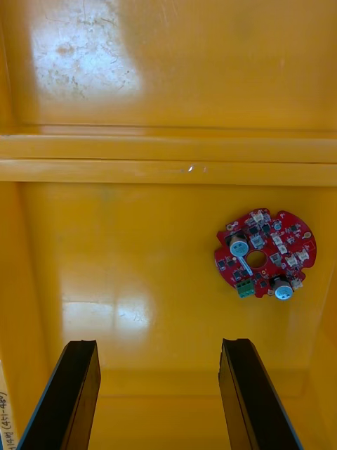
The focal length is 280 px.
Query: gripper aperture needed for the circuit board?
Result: 9.2 cm
